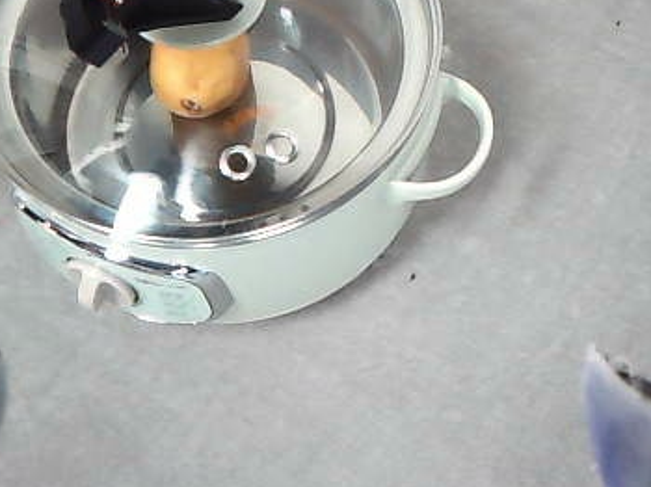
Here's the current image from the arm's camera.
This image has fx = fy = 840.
### Do we move right or left to line up with the potato located at (201, 71)?
Left

### Camera-to-potato located at (201, 71) range, in centimeters?
About 44.2 cm

